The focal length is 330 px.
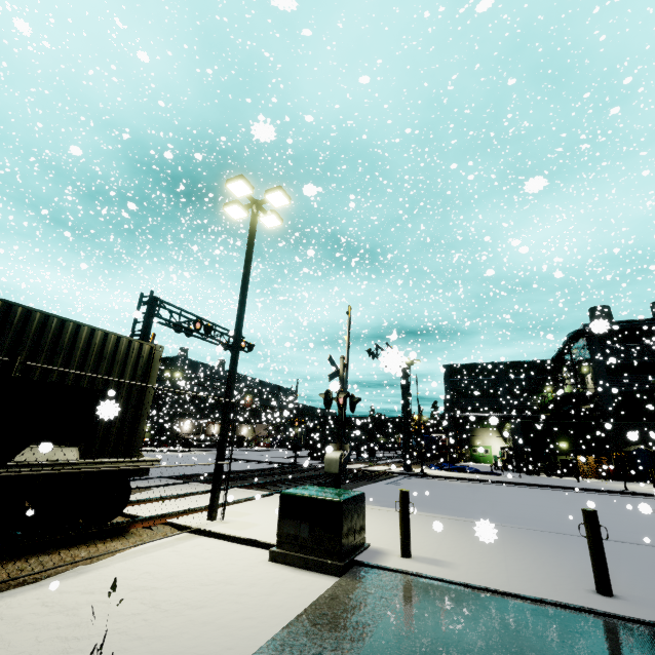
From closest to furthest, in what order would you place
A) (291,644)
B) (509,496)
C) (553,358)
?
(291,644), (509,496), (553,358)

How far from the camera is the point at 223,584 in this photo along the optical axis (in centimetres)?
509

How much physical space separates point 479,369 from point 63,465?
5502 cm

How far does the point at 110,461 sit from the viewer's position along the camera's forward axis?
6.72 meters

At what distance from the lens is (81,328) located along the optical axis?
672 centimetres

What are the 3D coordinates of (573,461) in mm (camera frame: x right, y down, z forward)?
(21009, 11534, 28075)

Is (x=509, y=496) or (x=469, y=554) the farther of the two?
(x=509, y=496)

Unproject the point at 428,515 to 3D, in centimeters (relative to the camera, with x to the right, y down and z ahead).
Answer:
(309, 579, 1003)

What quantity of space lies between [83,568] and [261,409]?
68913 mm

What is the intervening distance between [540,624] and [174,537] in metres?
6.95

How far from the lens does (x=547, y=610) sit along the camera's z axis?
459 centimetres

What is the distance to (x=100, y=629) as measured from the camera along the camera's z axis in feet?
12.4

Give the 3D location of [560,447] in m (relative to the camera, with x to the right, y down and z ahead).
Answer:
(22.96, 11.91, 32.45)

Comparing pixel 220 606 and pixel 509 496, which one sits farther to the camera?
pixel 509 496

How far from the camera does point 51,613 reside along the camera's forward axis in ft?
13.4

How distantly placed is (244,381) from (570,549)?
70.3 meters

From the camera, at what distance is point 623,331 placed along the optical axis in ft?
105

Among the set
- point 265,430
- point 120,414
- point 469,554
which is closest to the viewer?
point 469,554

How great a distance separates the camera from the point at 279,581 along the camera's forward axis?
5308mm

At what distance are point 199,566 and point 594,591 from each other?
21.2 ft

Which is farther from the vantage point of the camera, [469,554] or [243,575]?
[469,554]

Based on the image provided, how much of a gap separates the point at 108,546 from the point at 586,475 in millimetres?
36772

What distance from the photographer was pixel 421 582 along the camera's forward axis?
5314 mm
